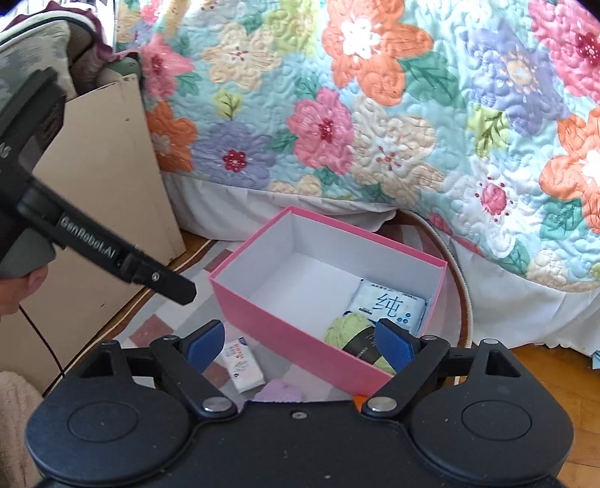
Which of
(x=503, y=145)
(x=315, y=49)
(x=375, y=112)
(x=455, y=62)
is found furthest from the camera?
(x=315, y=49)

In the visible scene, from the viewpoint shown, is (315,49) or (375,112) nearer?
(375,112)

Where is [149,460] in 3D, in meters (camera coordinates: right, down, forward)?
(-0.028, 0.038, 0.037)

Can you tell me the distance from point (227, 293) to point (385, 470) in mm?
343

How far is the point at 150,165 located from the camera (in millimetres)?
433

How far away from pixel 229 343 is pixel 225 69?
0.477 meters

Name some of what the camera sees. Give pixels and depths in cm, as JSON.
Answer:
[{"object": "yarn", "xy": [344, 330], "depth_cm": 34.5}]

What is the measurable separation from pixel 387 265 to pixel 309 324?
157mm

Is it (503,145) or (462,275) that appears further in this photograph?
(462,275)

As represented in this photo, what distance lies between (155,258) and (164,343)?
49.7cm

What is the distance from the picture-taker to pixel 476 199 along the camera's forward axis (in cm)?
30.3

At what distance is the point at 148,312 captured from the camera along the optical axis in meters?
0.461

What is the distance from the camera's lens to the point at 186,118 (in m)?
0.434

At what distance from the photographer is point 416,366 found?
72 millimetres

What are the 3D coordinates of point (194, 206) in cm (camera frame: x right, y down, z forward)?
(-22.2, -11.6, 56.2)

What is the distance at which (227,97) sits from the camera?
1.393 feet

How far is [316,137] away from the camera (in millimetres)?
457

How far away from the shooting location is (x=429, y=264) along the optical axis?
385 mm
